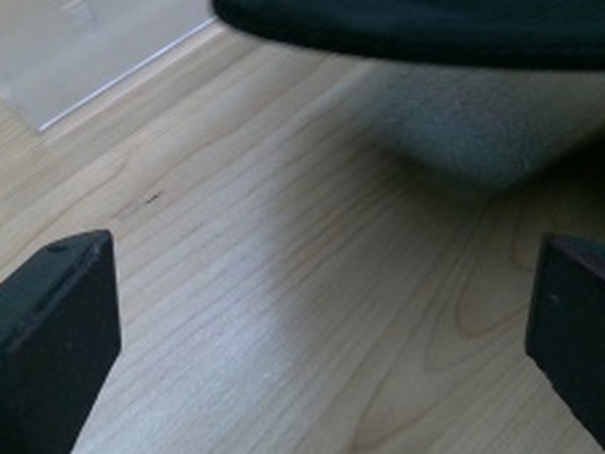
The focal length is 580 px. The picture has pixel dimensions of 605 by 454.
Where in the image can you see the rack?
(67, 35)

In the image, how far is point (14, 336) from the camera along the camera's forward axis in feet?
0.25

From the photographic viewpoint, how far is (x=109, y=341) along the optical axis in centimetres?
11.8

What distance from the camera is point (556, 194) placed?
0.895 ft

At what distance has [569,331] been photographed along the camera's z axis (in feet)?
0.35

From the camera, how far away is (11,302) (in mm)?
83

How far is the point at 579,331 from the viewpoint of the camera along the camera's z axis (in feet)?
0.33

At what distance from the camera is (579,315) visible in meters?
0.10

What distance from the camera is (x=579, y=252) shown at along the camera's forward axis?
103 millimetres
